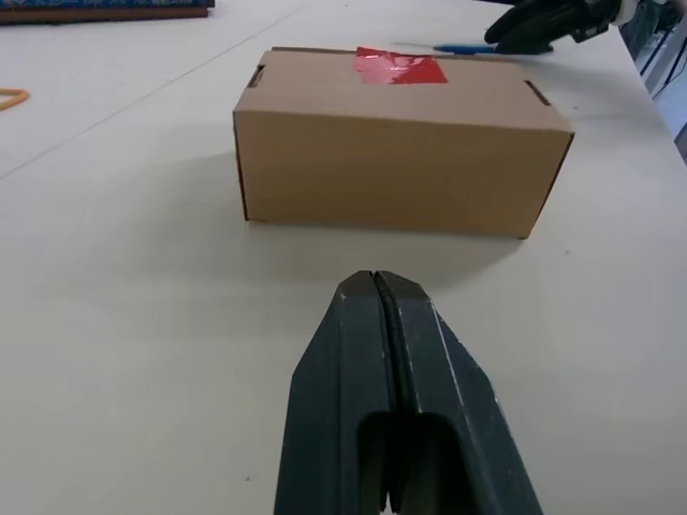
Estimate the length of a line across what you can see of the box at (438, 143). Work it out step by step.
Actual span ≈ 15.1 cm
Endpoints: (235, 131), (566, 152)
Apparent span = √((566 - 235)² + (152 - 131)²) = 332 px
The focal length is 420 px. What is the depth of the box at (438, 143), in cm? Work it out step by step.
Depth = focal length × actual span / apparent span = 420 × 15.1 / 332 = 19.1 cm
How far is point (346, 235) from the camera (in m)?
0.22
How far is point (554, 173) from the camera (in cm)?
19.9
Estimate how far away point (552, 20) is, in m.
0.40
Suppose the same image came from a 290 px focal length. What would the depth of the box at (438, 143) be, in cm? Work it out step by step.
Depth = focal length × actual span / apparent span = 290 × 15.1 / 332 = 13.2 cm
